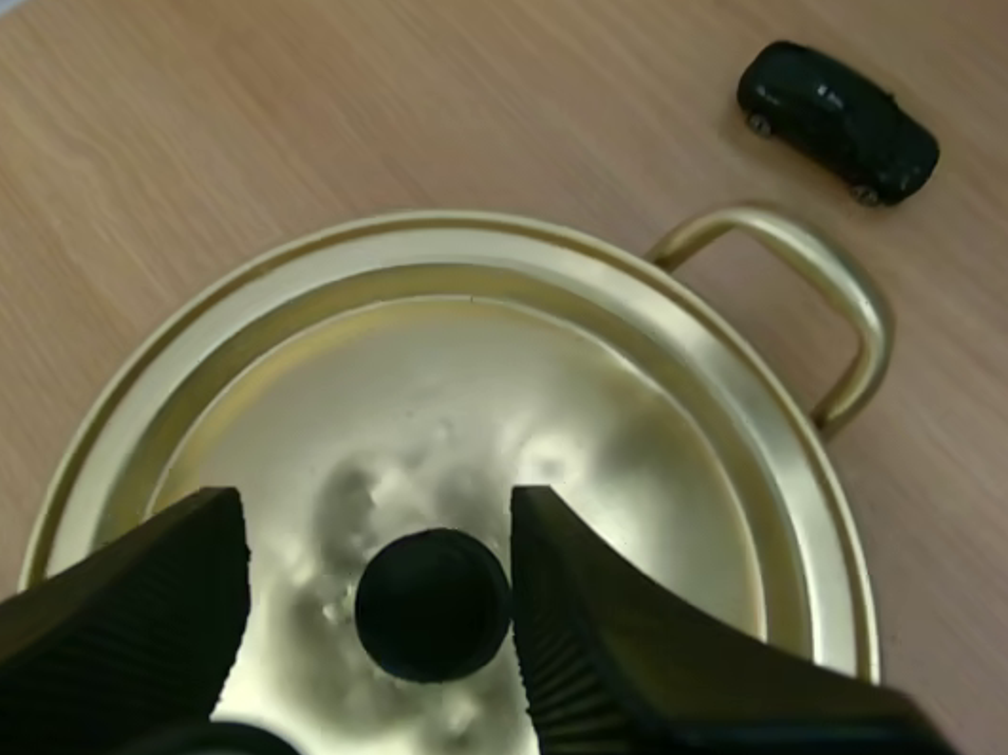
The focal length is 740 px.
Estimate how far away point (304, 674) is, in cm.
14.5
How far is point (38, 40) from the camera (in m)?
0.29
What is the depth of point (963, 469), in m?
0.22
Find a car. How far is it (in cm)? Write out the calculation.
Position in the image: (838, 118)
Endpoints: (749, 63), (925, 180)
Size in the image = √((925 − 749)² + (180 − 63)²) = 211 px
Physical size ≈ 6.7 cm
Distance = focal length × physical size ÷ size in the image = 740 × 6.7 ÷ 211 = 23.5 cm
